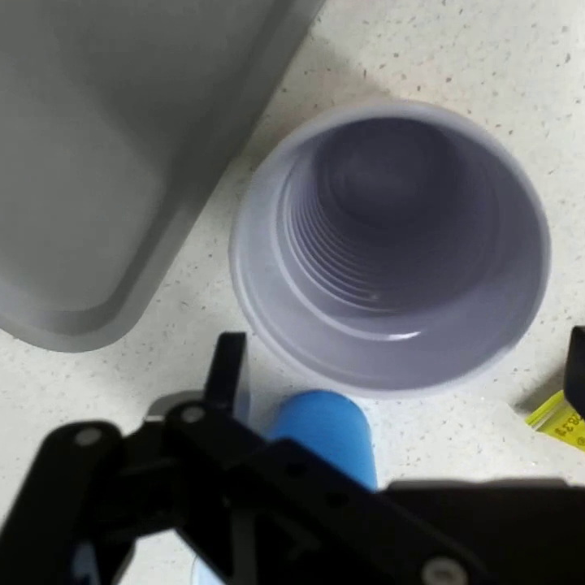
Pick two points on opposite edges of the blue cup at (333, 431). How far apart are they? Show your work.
Physical size ≈ 5.7 cm
Edges: (281, 404), (372, 451)
Apparent size = √((372 - 281)² + (451 - 404)²) = 102 px
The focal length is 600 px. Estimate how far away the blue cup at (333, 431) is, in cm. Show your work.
Depth = focal length × physical size / apparent size = 600 × 5.7 / 102 = 33.5 cm
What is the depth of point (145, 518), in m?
0.114
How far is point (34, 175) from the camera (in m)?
0.316
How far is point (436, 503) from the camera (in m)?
0.092
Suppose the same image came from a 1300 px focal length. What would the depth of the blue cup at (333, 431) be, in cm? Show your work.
Depth = focal length × physical size / apparent size = 1300 × 5.7 / 102 = 72.6 cm
